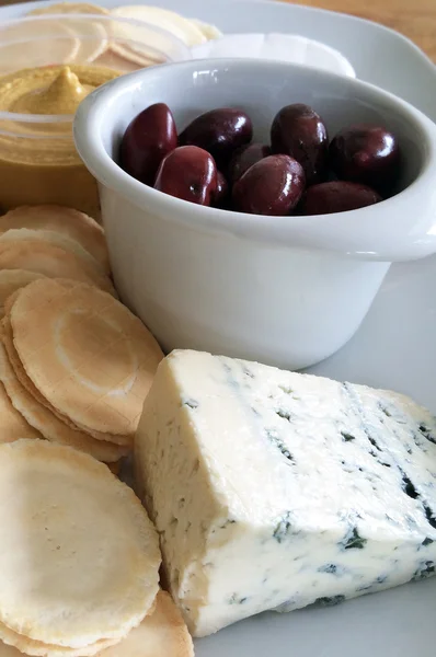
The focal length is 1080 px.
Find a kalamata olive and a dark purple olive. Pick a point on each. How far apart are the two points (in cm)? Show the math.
Kalamata olive: at (301, 139), depth ~ 31.8 cm
Dark purple olive: at (148, 142), depth ~ 31.5 cm
Offset across the image ~ 4.5 cm
Depth offset = 31.8 - 31.5 = 0.3 cm
Total distance = sqrt(offset across the image**2 + depth offset**2) = sqrt(4.5**2 + 0.3**2) = 4.5 cm
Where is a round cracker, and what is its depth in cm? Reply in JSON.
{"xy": [84, 354], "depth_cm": 31.1}
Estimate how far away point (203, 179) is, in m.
0.299
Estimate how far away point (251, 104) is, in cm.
35.3
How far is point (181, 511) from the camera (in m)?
0.266
